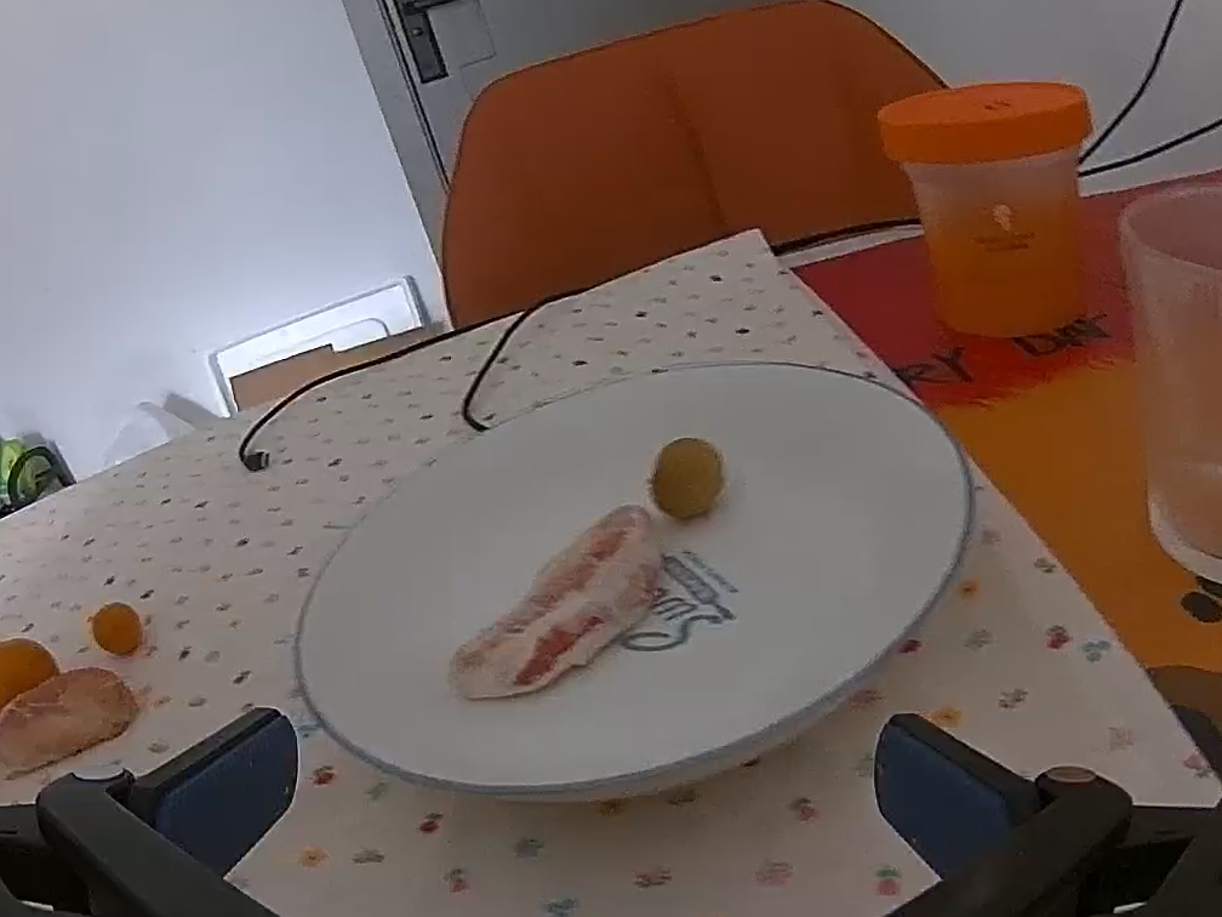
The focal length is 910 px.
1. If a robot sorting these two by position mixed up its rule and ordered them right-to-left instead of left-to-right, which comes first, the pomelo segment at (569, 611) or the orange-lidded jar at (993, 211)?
the orange-lidded jar
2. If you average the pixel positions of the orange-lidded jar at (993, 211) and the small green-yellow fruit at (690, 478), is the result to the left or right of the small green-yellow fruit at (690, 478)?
right
